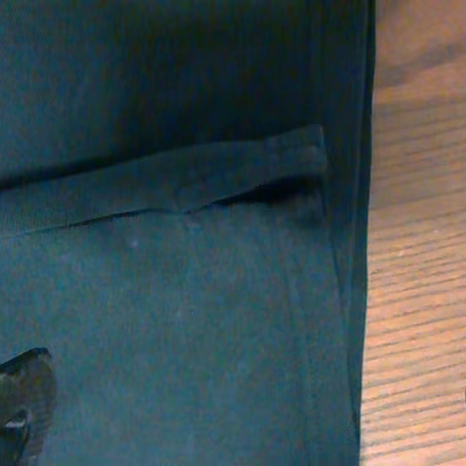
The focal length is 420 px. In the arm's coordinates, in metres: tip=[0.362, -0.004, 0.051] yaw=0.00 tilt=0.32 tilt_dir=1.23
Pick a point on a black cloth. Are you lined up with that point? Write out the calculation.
Black cloth: at (21, 101)
Where the gripper would land: (242, 304)
Offset right in the image ≈ -0.073 m
Offset up in the image ≈ 0.071 m
Image right, in the arm's axes = (cos(yaw), sin(yaw)) = (cos(0.00), sin(0.00)) = (1.000, 0.000)
Image up, in the arm's axes = (-sin(yaw), cos(yaw)) = (0.000, 1.000)
Move = offset right × image right + offset up × image up = -0.073 × (1.000, 0.000) + 0.071 × (0.000, 1.000) = (-0.073, 0.071) m
Target = tip + move = (0.362, -0.004) + (-0.073, 0.071) = (0.289, 0.067) m
Length of the move = √((-0.073)² + 0.071²) = 0.102 m
Lined up (within 0.02 m)? 0.102 ≥ 0.02, so no
